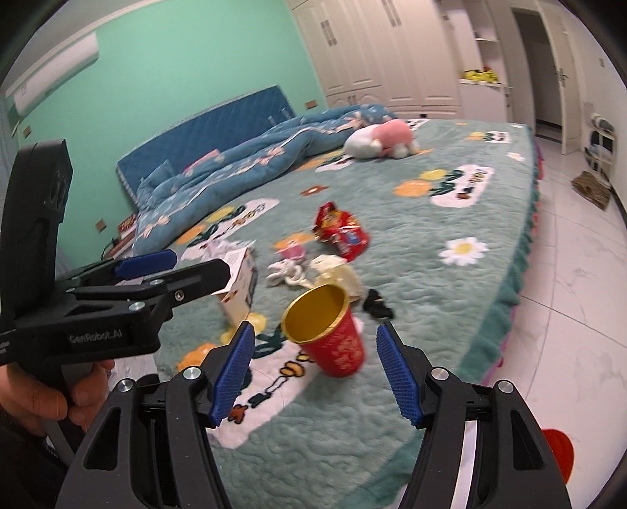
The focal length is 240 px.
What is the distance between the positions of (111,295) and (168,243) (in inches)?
34.14

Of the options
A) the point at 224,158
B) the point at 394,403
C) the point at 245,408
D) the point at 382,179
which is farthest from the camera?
the point at 224,158

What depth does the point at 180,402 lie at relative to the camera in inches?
2.33

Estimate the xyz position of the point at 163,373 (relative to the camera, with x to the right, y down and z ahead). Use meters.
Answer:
(-0.268, 0.194, 0.344)

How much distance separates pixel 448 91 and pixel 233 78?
200.6cm

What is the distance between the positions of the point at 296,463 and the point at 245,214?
2.285ft

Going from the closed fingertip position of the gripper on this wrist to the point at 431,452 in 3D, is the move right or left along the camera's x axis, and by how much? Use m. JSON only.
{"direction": "right", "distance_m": 0.029}

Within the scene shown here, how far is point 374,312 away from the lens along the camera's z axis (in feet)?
0.963

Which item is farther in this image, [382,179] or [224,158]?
[224,158]

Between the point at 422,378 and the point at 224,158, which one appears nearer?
the point at 422,378

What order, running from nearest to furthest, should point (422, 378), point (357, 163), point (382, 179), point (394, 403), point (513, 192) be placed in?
1. point (422, 378)
2. point (394, 403)
3. point (513, 192)
4. point (382, 179)
5. point (357, 163)

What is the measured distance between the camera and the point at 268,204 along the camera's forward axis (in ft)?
2.433

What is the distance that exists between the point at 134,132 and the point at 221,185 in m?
1.507

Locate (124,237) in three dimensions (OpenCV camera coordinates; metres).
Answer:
(-1.558, -0.231, 1.549)

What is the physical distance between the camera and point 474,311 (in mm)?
231

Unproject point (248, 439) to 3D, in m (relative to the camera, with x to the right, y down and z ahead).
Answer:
(-0.071, 0.191, 0.209)

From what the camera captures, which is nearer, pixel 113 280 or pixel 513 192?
pixel 113 280

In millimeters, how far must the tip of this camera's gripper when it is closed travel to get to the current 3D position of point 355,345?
110

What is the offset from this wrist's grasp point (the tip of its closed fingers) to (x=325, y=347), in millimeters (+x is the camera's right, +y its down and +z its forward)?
(10, 34, 73)

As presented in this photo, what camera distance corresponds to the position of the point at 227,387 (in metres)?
0.076

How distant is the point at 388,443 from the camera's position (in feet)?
0.526

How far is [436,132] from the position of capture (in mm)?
882

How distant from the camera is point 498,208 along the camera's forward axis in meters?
0.356

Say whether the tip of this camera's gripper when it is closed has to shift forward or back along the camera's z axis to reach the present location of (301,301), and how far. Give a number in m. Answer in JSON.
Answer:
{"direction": "forward", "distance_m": 0.119}

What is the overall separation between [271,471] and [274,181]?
0.973 meters

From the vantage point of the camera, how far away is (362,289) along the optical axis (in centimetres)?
34.2

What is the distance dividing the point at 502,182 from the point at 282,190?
69.7 centimetres
